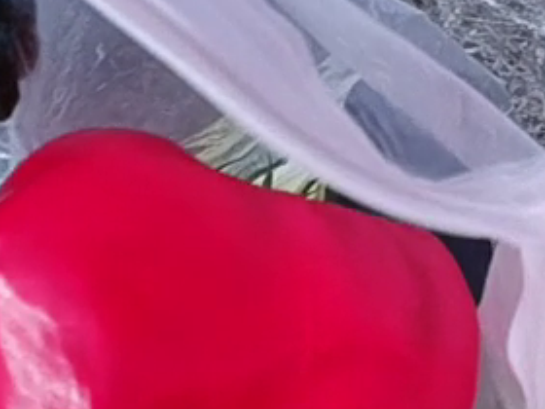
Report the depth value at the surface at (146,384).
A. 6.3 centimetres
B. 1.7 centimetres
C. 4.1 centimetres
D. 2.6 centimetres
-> A. 6.3 centimetres
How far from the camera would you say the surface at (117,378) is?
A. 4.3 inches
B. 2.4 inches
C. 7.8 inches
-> B. 2.4 inches
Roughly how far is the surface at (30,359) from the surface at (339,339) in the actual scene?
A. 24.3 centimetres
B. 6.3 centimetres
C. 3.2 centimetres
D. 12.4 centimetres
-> C. 3.2 centimetres
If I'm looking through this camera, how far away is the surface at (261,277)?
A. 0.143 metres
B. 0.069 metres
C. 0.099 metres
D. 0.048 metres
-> B. 0.069 metres
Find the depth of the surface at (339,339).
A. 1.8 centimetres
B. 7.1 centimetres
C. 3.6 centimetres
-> B. 7.1 centimetres
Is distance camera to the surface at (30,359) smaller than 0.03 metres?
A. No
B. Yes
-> A. No
